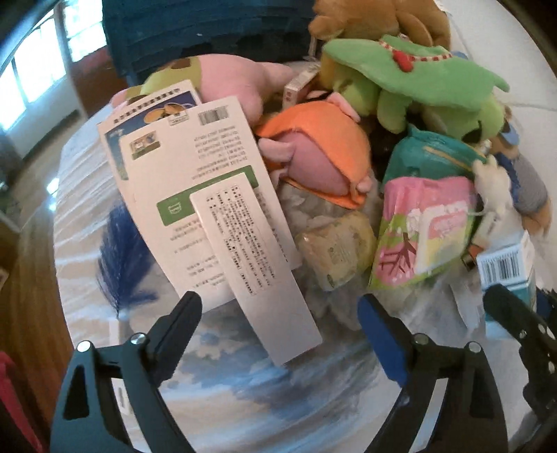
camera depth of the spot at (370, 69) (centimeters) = 13
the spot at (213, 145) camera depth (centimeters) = 15
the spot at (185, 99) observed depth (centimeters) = 15
